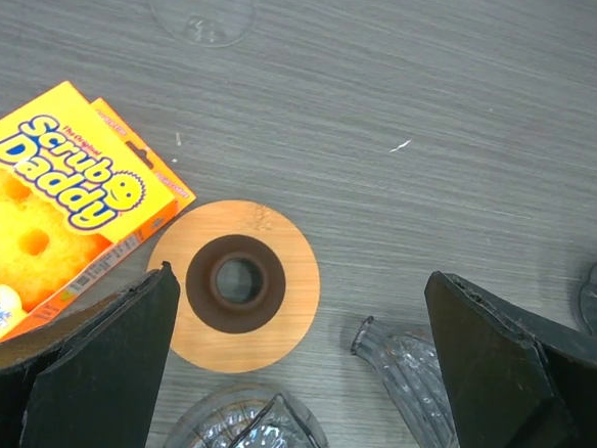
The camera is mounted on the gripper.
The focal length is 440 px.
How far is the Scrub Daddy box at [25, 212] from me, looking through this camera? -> The camera is 25.9cm from the Scrub Daddy box at [25, 212].
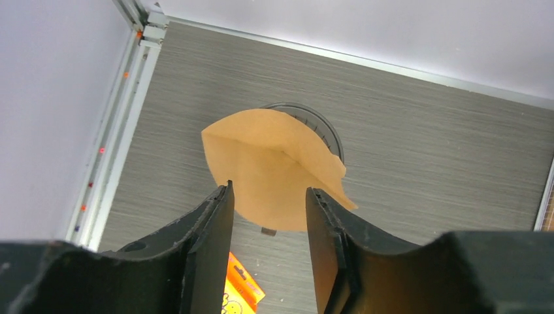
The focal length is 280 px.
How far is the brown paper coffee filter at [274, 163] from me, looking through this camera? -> The camera is 21.6cm from the brown paper coffee filter at [274, 163].
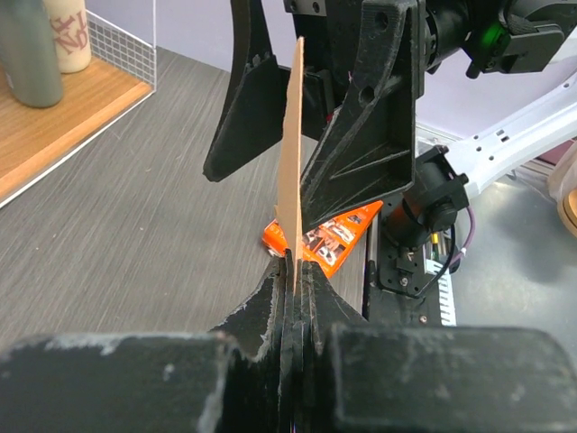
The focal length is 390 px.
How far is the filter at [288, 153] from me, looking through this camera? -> The camera is 14.1cm from the filter at [288, 153].
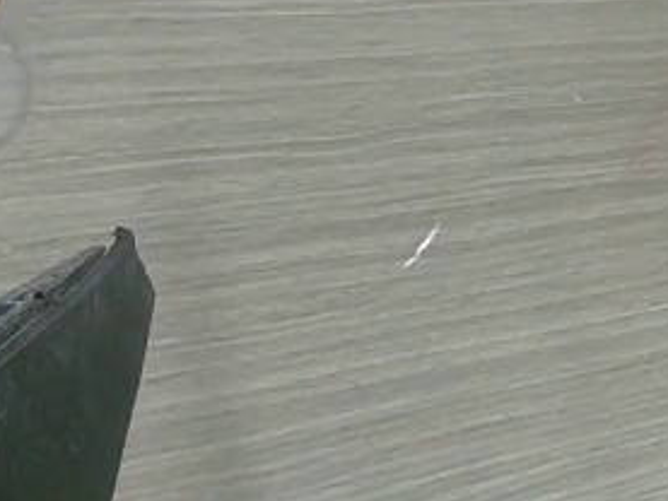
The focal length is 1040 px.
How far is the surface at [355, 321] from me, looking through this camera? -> The camera is 41.3cm from the surface at [355, 321].
